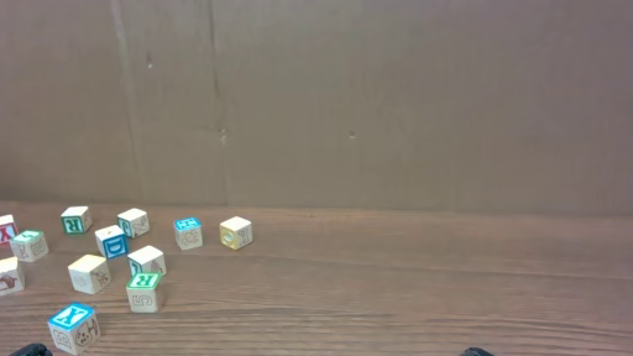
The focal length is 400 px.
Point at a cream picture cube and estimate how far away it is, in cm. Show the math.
Pixel: (89, 272)
Edges: (83, 255), (96, 292)
Size in pixels = √((96 − 83)² + (292 − 255)²) = 39 px
Real size ≈ 4.5 cm
Depth = focal length × real size / size in pixels = 400 × 4.5 / 39 = 46.2 cm
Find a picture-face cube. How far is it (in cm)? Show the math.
Pixel: (29, 242)
Edges: (24, 232), (34, 261)
Size in pixels = √((34 − 24)² + (261 − 232)²) = 31 px
Real size ≈ 4.0 cm
Depth = focal length × real size / size in pixels = 400 × 4.0 / 31 = 51.6 cm
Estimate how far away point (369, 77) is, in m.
0.541
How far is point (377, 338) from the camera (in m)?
0.367
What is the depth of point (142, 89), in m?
0.598
